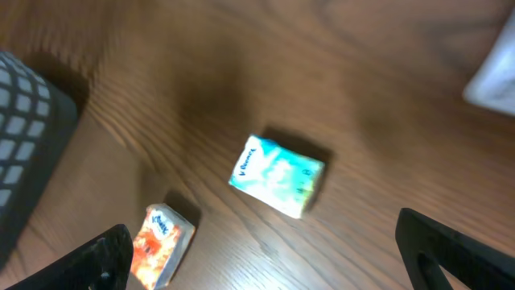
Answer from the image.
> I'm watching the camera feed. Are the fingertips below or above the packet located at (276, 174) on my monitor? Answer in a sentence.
The fingertips appear below the packet located at (276, 174) in the picture.
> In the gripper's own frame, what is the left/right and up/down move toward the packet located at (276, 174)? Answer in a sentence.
In the gripper's frame, pointing the fingers straight at the packet located at (276, 174) calls for a shift of 17 mm to the right and 45 mm down.
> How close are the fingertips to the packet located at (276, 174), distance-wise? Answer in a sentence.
Measured from the fingertips, the packet located at (276, 174) is 130 mm away.
